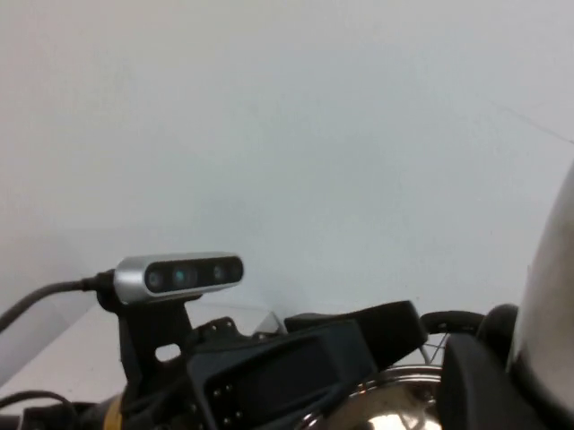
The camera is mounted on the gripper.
Point x=243, y=25 lies at roughly 543 mm from the camera.
Between point x=23, y=97 and point x=451, y=75, the more distant from the lens is point x=23, y=97.
Point x=143, y=142 is at a depth of 722 mm.
The actual distance between point x=23, y=97 and point x=368, y=64 is close to 520 mm.
